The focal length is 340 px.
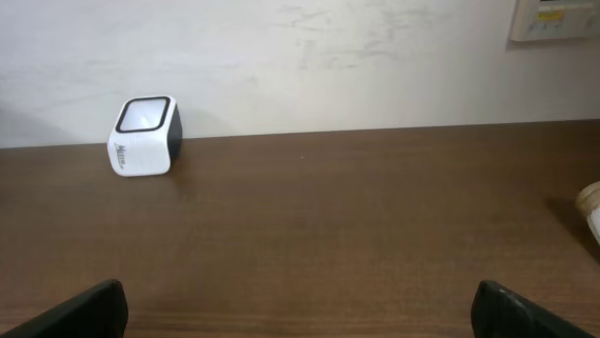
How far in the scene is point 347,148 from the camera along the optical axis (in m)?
0.558

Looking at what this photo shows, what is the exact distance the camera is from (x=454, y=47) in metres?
0.567

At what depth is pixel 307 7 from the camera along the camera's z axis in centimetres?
53.9

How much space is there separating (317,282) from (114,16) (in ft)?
1.709

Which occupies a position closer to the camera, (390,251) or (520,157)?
(390,251)

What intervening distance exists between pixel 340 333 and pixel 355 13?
46.9 cm

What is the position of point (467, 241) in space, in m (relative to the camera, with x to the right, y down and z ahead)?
(0.173, 0.075, 0.352)

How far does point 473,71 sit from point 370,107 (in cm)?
18.1

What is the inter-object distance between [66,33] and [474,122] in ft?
2.357

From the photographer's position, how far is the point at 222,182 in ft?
1.597

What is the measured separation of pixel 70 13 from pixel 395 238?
0.595 meters

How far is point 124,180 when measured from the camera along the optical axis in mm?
510

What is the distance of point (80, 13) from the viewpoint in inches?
21.18

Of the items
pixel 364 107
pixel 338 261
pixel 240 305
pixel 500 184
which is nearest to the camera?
pixel 240 305

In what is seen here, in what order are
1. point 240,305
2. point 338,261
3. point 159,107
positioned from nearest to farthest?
point 240,305 < point 338,261 < point 159,107

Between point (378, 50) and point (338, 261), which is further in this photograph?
point (378, 50)

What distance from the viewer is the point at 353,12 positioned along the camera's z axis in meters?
0.542

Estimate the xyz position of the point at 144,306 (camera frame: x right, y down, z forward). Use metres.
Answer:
(-0.140, 0.124, 0.301)

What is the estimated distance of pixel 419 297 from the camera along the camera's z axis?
29.5 centimetres

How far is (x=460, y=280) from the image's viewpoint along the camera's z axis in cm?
30.8

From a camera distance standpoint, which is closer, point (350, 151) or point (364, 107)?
point (350, 151)

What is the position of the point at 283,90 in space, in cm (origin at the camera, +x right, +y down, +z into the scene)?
(-2.8, -13.7, 59.8)

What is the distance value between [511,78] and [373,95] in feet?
0.774
